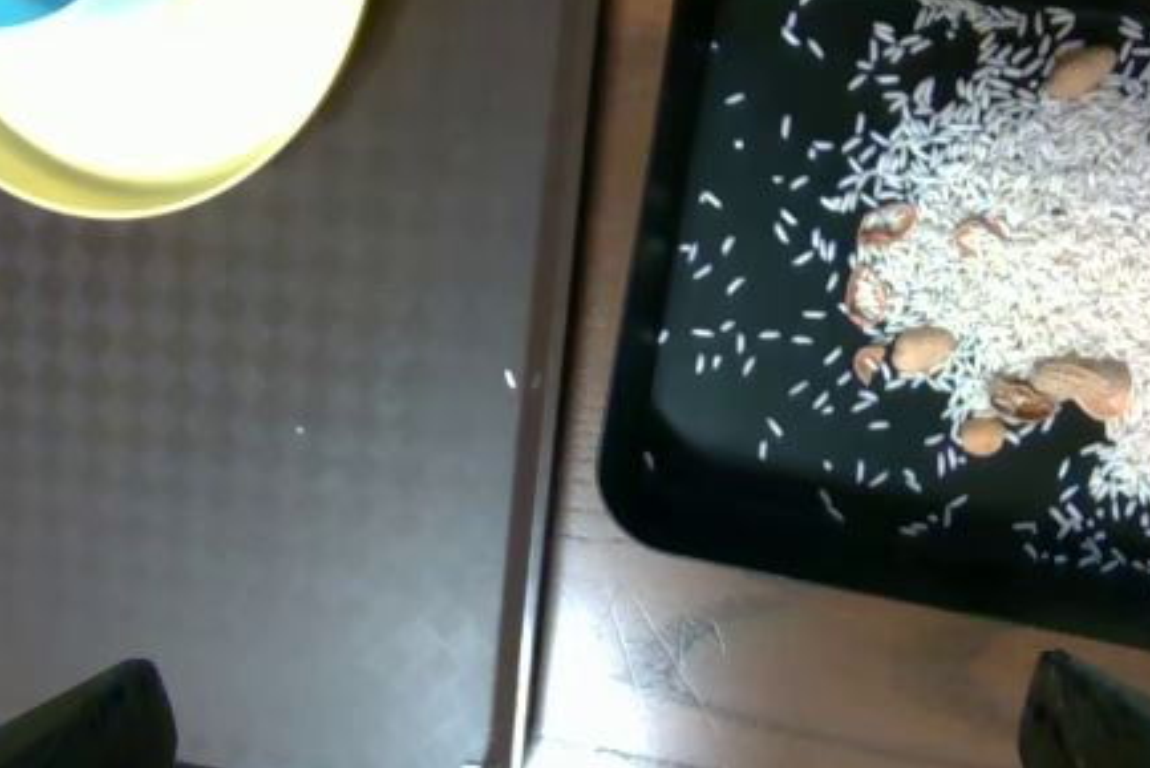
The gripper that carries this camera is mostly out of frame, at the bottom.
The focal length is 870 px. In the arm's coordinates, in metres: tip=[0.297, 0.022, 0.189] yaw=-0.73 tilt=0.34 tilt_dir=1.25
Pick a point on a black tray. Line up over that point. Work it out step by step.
Black tray: at (726, 508)
Spot straight below the gripper: (663, 450)
Offset right in the image ≈ 0.021 m
Offset up in the image ≈ -0.019 m
Image right, in the arm's axes = (cos(yaw), sin(yaw)) = (cos(-0.73), sin(-0.73)) = (0.745, -0.667)
Image up, in the arm's axes = (-sin(yaw), cos(yaw)) = (0.667, 0.745)
Move = offset right * image right + offset up * image up = 0.021 * (0.745, -0.667) + (-0.019) * (0.667, 0.745) = (0.003, -0.028) m
New position = tip + move = (0.297, 0.022) + (0.003, -0.028) = (0.300, -0.006) m
Distance to move = sqrt(0.003^2 + (-0.028)^2) = 0.028 m
Lined up already (within 0.02 m)? 0.028 >= 0.02, so no
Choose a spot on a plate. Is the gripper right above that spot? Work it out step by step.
Plate: at (112, 112)
Spot straight below the gripper: (663, 450)
Offset right in the image ≈ -0.195 m
Offset up in the image ≈ 0.114 m
Image right, in the arm's axes = (cos(yaw), sin(yaw)) = (cos(-0.73), sin(-0.73)) = (0.745, -0.667)
Image up, in the arm's axes = (-sin(yaw), cos(yaw)) = (0.667, 0.745)
Move = offset right * image right + offset up * image up = -0.195 * (0.745, -0.667) + 0.114 * (0.667, 0.745) = (-0.069, 0.215) m
New position = tip + move = (0.297, 0.022) + (-0.069, 0.215) = (0.228, 0.237) m
Distance to move = sqrt((-0.069)^2 + 0.215^2) = 0.226 m
Lined up (within 0.02 m)? 0.226 >= 0.02, so no
